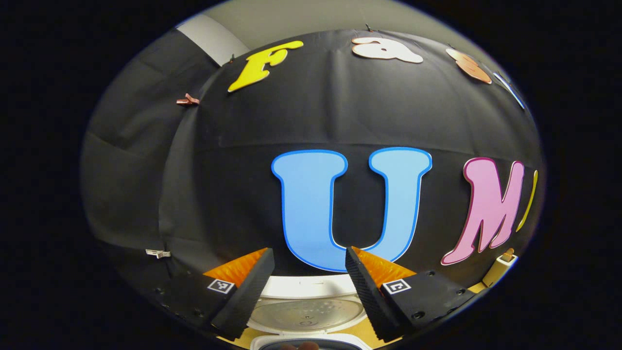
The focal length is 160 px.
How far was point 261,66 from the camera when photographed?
16.94 inches

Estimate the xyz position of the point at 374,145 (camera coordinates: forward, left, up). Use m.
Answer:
(0.266, -0.116, 0.069)

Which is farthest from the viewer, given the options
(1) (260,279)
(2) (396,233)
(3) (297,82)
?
(3) (297,82)

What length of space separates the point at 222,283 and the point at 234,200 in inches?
13.03

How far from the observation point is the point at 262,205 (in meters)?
0.33

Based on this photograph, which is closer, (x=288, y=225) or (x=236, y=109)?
(x=288, y=225)

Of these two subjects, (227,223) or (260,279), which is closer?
(260,279)

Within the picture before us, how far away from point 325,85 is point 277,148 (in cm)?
21.6

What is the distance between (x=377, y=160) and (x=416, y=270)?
29.8 centimetres

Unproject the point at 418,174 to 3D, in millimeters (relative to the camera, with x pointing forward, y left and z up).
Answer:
(234, -193, 8)

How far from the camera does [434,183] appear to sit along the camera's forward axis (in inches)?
8.85

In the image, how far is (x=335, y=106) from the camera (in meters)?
0.30

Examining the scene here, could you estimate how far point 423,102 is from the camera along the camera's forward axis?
0.783 ft

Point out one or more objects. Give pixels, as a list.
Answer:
- white box [499,267]

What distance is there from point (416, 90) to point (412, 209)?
303mm

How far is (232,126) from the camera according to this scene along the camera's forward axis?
15.29 inches

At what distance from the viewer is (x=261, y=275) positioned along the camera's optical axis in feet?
0.32

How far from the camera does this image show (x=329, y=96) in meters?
0.31
